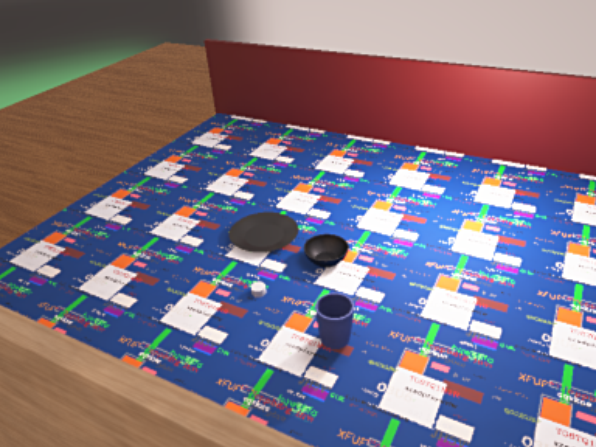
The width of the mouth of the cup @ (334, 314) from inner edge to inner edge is 6.7 cm.
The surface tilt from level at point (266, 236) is 1°.
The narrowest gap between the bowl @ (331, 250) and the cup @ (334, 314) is 16.8 cm.
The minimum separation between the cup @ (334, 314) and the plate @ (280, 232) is 27.8 cm.
